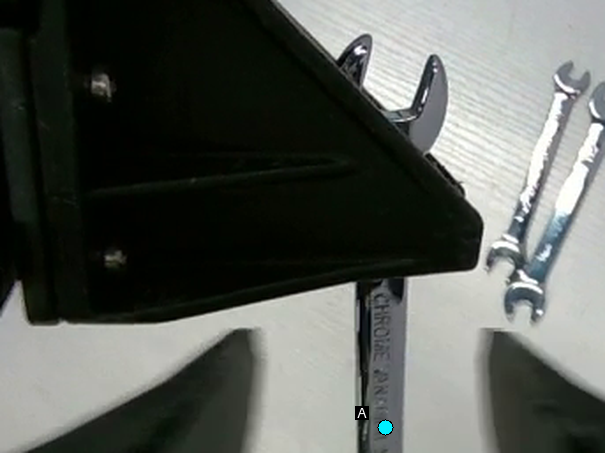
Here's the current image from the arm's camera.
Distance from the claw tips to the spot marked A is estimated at 0.027 m.
